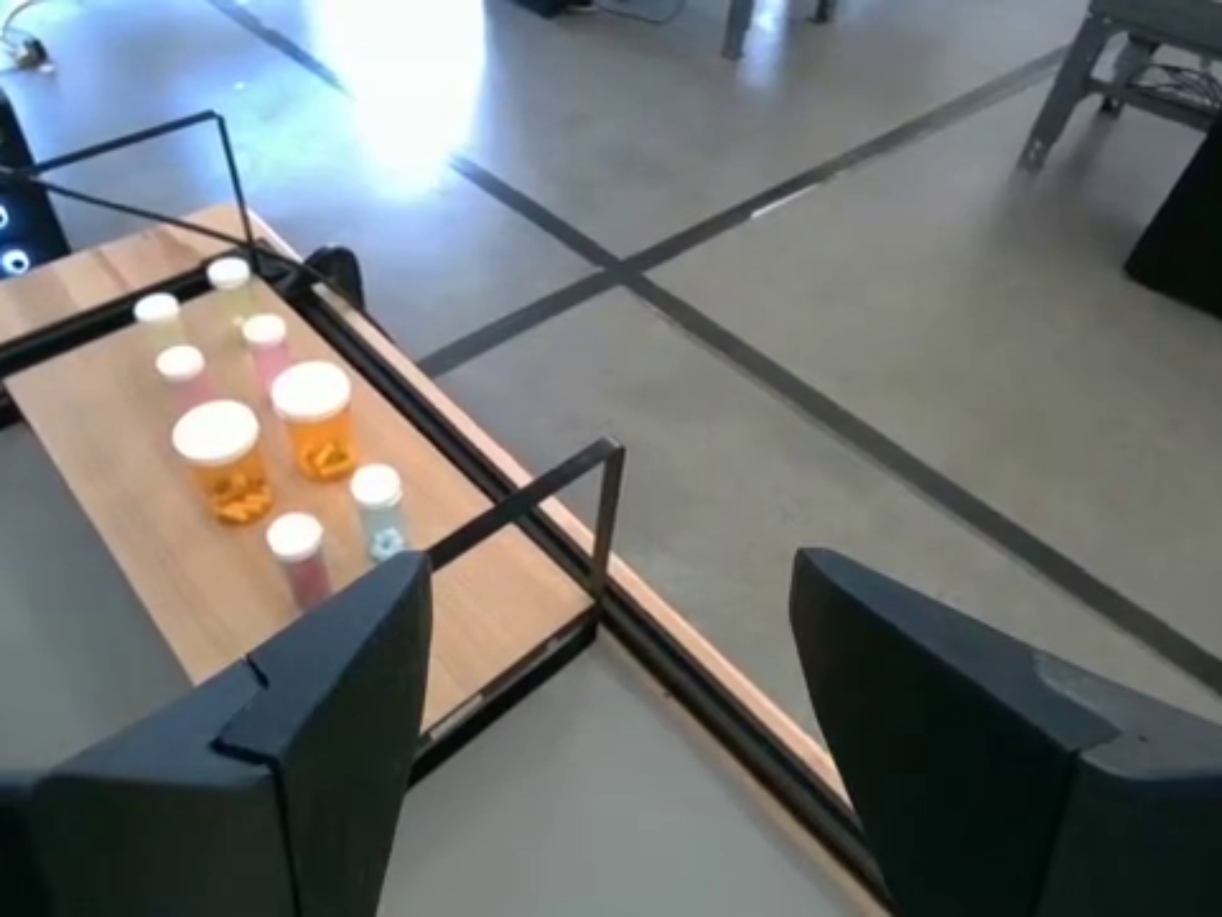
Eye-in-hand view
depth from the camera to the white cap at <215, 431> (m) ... 0.46
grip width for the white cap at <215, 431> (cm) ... 4
